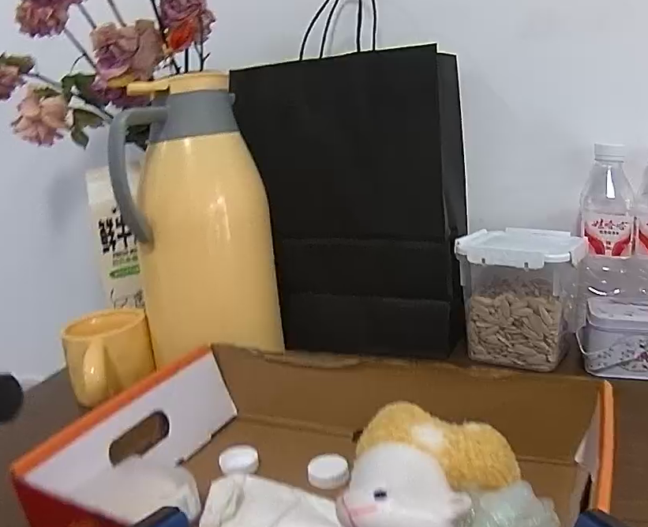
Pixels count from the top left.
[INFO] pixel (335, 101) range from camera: 61.2 cm.
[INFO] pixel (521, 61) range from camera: 62.0 cm.
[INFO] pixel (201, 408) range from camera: 47.1 cm.
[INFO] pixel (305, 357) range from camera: 46.7 cm.
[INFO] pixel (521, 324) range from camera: 55.1 cm.
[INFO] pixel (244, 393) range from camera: 49.8 cm.
